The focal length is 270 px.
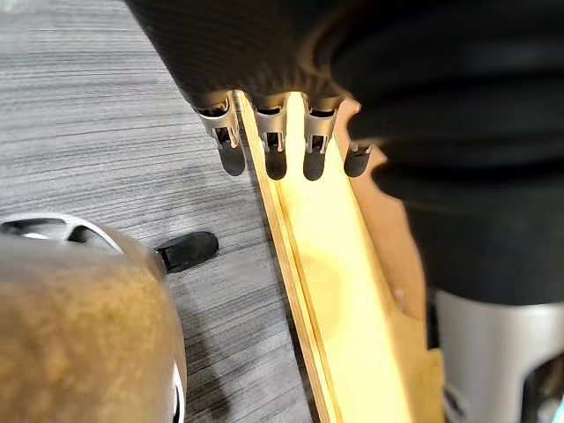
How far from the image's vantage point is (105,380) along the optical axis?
3.95 inches

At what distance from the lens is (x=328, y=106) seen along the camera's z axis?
0.114 m

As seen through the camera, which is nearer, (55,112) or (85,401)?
(85,401)

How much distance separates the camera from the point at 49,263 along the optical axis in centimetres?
12.0

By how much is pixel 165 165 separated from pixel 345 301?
0.430 meters

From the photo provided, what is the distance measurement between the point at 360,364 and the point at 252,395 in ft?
0.857

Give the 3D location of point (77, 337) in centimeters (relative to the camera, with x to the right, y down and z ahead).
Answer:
(-7.9, 4.4, 9.9)

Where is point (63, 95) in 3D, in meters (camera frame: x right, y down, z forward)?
(-0.416, -0.229, 0.485)

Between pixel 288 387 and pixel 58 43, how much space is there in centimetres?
82.5

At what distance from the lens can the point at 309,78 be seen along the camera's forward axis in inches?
3.26

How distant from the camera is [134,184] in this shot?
0.510 m

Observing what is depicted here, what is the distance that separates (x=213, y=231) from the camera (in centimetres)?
55.6

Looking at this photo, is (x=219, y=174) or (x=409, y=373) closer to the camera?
(x=409, y=373)

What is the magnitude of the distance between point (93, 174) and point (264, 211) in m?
0.331

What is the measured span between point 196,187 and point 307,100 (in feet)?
1.593

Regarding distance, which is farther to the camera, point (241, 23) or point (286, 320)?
point (286, 320)

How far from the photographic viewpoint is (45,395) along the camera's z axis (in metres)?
0.079

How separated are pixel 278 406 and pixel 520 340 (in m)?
0.642

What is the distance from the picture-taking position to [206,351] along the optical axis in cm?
52.5

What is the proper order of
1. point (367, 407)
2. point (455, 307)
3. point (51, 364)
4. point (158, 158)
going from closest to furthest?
point (455, 307) → point (51, 364) → point (367, 407) → point (158, 158)

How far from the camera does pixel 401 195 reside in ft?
0.209

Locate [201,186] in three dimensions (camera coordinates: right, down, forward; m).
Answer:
(-0.186, -0.070, 0.556)

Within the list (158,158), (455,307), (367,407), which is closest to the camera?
(455,307)
